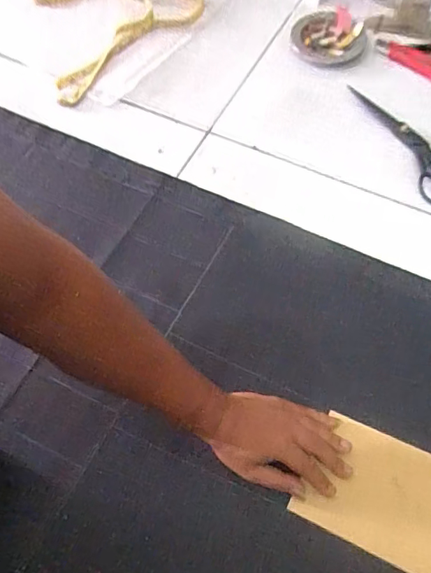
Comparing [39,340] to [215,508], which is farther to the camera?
[215,508]

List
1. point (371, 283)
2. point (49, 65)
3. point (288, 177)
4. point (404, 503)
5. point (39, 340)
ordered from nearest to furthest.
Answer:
point (39, 340)
point (404, 503)
point (371, 283)
point (288, 177)
point (49, 65)

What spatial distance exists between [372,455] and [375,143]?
0.444 m

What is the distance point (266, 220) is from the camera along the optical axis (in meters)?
0.669

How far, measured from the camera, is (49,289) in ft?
1.236

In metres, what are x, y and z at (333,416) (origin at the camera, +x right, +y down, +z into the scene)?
(0.132, 0.145, 0.516)

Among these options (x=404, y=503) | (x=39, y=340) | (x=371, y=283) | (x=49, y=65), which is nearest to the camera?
(x=39, y=340)

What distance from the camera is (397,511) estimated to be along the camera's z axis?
45.9 centimetres

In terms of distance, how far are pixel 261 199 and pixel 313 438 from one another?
37.1 centimetres

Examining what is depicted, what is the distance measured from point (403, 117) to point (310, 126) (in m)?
0.134

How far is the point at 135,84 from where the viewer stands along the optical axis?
2.722 ft

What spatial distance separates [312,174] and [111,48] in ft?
1.326

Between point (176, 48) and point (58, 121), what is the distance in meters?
0.232

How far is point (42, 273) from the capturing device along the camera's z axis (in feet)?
1.209

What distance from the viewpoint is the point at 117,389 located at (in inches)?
17.07

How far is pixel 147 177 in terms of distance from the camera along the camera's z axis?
71.0 centimetres

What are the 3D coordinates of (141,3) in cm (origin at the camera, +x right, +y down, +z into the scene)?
(-11.5, -44.4, 86.5)

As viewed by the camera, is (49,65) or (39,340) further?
(49,65)

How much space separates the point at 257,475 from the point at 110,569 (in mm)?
167

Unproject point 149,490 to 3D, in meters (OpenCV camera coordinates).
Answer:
(-0.065, 0.202, 0.455)

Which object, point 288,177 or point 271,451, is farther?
point 288,177

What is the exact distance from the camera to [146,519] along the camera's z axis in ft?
1.468

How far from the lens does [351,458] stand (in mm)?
494
